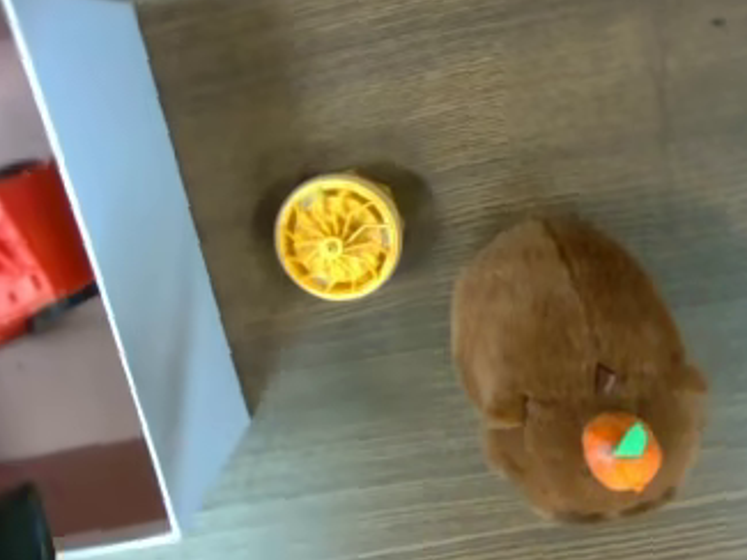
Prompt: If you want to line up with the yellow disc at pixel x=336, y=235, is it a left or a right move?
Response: left

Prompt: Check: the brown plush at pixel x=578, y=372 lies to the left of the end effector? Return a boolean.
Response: false

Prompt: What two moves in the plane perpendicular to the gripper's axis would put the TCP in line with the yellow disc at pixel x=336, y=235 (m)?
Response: left: 0.037 meters, down: 0.048 meters

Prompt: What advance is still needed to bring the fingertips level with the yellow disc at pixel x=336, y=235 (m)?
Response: approx. 0.204 meters

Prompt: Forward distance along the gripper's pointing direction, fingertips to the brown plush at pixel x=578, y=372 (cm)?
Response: approx. 12.0 centimeters

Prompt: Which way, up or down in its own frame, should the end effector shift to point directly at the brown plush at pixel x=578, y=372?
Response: down

